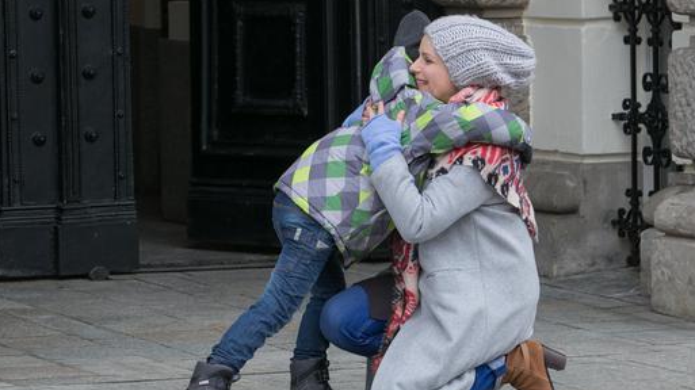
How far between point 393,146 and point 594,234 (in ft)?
18.3

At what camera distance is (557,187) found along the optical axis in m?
15.3

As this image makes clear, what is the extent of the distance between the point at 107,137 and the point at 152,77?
5429 millimetres

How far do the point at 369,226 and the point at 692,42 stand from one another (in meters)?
3.98

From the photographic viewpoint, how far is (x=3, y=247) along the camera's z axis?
581 inches

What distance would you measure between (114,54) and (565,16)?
187cm

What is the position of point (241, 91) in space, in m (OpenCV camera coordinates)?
(-0.47, -0.46, 16.17)

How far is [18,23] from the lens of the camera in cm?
1472

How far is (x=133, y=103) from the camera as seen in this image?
20567mm

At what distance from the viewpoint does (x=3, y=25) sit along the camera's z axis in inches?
578

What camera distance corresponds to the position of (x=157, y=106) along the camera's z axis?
20377mm

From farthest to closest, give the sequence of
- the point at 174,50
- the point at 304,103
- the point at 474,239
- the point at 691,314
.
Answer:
the point at 174,50 > the point at 304,103 > the point at 691,314 > the point at 474,239

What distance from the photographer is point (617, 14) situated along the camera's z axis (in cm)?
1510

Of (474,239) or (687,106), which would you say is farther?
(687,106)

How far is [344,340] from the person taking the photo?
1018cm

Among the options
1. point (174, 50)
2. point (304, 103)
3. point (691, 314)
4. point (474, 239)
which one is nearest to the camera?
point (474, 239)

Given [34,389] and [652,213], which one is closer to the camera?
[34,389]

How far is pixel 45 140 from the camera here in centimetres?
1491

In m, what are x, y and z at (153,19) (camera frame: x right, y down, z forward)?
(-1.09, -0.99, 20.72)

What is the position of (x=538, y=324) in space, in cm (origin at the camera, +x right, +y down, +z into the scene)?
(70, 47, 1344)

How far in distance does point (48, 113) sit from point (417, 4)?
185 cm

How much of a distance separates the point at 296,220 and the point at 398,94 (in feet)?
1.47
